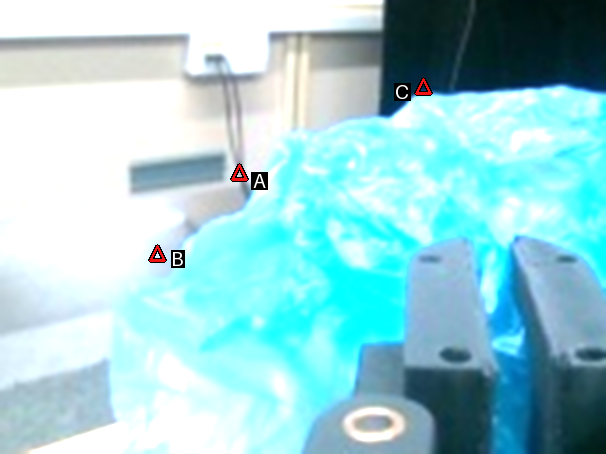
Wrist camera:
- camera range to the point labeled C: 5 feet
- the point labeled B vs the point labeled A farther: the point labeled B
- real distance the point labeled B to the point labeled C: 3 feet
